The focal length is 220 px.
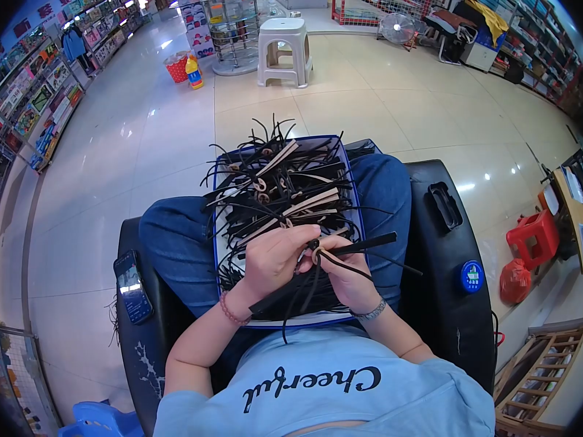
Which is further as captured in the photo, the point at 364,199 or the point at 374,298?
the point at 364,199

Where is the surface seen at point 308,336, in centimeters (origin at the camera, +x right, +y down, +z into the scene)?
(3.0, 20.6, 35.0)

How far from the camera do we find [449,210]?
0.415 meters

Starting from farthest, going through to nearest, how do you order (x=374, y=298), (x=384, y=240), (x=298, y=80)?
(x=298, y=80) > (x=374, y=298) > (x=384, y=240)

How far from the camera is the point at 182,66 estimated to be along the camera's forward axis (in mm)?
1437

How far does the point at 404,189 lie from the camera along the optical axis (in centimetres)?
40.9

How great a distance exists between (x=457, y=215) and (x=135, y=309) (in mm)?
727

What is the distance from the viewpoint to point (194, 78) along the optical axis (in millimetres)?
1363

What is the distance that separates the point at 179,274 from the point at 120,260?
185 mm

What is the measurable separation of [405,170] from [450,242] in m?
0.186

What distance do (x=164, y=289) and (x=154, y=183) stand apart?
94.2 cm

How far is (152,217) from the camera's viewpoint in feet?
1.217

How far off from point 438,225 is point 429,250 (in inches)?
2.26

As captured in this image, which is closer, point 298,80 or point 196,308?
point 196,308

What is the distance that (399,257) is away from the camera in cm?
42.1

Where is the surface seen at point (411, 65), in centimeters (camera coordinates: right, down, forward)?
(111.0, -142.9, 149.3)

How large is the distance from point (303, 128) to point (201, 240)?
3.318ft

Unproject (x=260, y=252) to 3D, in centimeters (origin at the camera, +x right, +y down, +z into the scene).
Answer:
(-3.6, 3.9, 25.5)

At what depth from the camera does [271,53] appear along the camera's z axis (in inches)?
55.97

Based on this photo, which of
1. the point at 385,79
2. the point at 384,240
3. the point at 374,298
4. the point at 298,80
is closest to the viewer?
the point at 384,240

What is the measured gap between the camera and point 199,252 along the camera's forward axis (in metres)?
0.396

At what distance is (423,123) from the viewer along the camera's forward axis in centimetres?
134.1

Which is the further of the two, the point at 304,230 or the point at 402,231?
the point at 402,231
